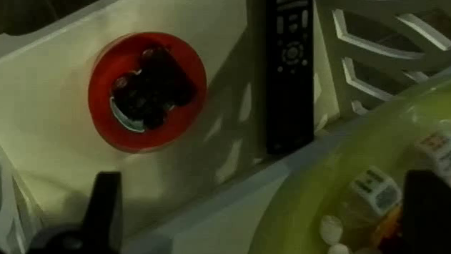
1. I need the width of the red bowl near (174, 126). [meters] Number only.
0.116
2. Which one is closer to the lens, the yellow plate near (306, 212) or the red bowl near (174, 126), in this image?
yellow plate
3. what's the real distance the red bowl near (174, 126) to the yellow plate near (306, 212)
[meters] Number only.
0.278
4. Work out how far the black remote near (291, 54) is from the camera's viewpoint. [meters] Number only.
0.551
